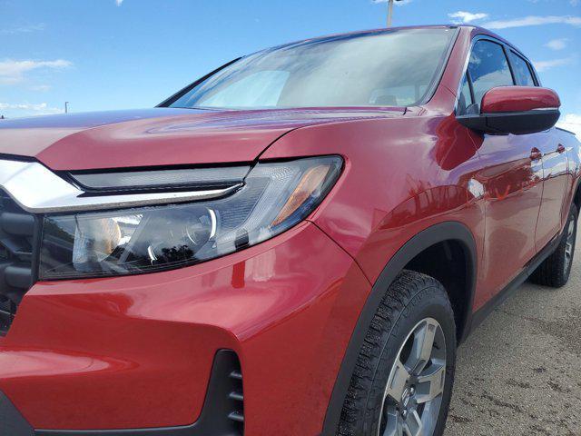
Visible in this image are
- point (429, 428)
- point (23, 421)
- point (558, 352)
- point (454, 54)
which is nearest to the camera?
point (23, 421)

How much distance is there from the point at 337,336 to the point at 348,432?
32cm

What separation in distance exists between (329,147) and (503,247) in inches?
53.8

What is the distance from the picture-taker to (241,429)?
3.57 feet

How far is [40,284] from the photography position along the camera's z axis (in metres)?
1.10

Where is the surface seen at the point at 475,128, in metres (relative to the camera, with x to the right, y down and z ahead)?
(0.70, -0.34, 1.86)

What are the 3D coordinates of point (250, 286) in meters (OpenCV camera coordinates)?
(-0.09, 0.15, 1.04)

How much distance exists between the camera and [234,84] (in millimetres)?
2633

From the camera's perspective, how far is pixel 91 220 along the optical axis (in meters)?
1.11

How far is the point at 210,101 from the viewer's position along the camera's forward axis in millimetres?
2523

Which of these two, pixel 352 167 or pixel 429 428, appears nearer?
pixel 352 167

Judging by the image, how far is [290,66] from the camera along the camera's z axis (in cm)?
250

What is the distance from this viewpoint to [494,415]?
220cm

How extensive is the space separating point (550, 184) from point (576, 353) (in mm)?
1011

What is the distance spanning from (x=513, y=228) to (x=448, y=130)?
0.83 m

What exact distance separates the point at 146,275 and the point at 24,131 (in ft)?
1.91

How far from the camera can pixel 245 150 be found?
1.15m

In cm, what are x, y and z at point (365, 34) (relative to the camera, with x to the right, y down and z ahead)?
(38, -92, 247)

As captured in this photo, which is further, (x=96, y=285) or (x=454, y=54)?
(x=454, y=54)

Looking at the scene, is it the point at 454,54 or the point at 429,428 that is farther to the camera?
the point at 454,54

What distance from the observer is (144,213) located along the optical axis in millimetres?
1108

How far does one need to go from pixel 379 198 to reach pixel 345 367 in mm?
437

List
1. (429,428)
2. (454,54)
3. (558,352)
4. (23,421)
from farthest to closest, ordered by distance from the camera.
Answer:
1. (558,352)
2. (454,54)
3. (429,428)
4. (23,421)
